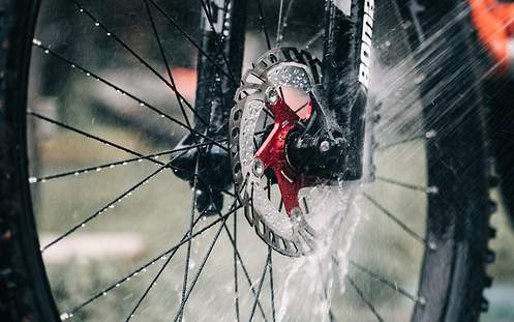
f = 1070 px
Prompt: Can u tell how long the brake disc rotor at pixel 273,147 is
[A] 0.086m
[B] 0.044m
[C] 0.331m
[D] 0.169m
Response: [D]

Prompt: Say the depth of the bicycle spoke at pixel 124,93.
[A] 1.942m
[B] 0.932m
[C] 0.447m
[D] 0.215m
Response: [B]

